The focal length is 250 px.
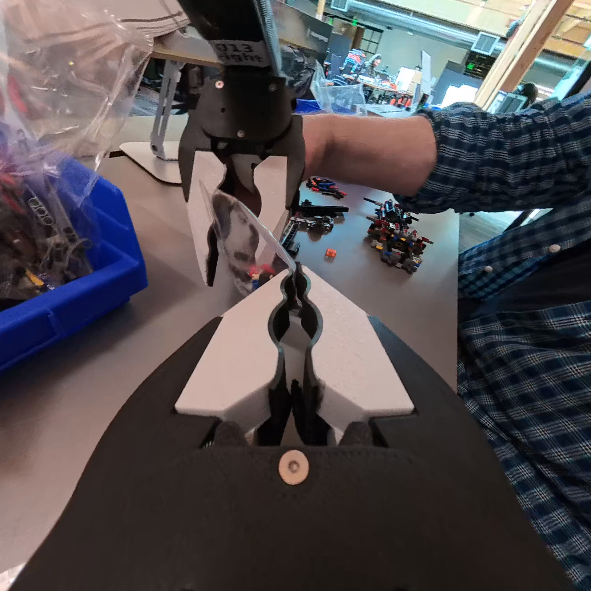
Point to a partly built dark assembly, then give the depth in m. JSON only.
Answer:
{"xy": [396, 239], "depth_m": 0.400}

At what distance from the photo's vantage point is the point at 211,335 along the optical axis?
8.7 centimetres

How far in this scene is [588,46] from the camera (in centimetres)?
407.9

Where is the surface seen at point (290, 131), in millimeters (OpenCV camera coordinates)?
(-4, -125, 188)

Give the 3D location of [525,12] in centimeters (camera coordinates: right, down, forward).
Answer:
(390.5, -479.2, 420.2)

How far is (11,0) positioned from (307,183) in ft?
1.424

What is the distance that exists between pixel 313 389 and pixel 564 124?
42.1 centimetres

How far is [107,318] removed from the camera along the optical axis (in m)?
0.210

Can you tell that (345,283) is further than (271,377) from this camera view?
Yes

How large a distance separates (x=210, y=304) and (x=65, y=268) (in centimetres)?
11.0

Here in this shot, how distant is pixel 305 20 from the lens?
63.7 centimetres

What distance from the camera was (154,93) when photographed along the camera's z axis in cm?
356.3

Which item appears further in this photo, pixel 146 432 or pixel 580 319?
pixel 580 319

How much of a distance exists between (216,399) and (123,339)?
180 millimetres

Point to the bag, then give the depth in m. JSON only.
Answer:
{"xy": [243, 243], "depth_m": 0.149}

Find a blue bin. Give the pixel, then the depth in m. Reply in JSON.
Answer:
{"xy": [73, 307], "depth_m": 0.163}

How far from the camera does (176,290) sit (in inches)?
9.80

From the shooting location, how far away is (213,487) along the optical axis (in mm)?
46

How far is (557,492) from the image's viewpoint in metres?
0.244

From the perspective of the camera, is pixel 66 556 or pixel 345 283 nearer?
pixel 66 556
